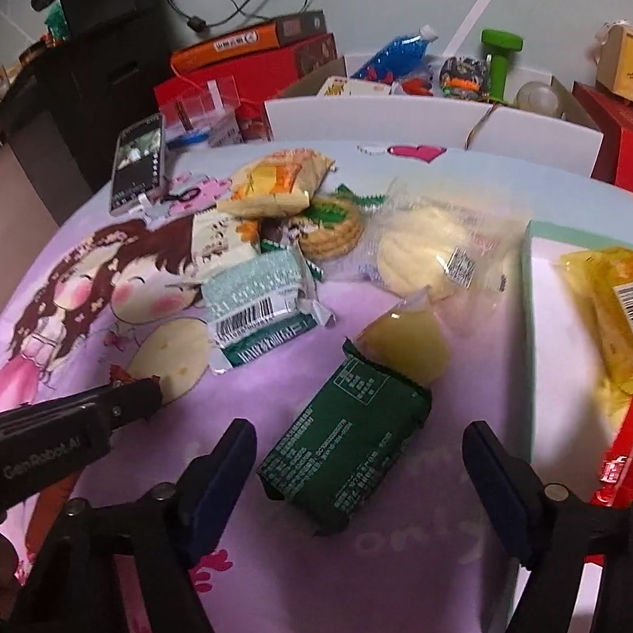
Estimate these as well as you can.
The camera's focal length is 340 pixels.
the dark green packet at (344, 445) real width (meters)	0.043
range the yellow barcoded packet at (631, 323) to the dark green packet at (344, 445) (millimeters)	144
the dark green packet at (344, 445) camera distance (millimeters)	131
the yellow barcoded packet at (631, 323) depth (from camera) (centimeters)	12.1
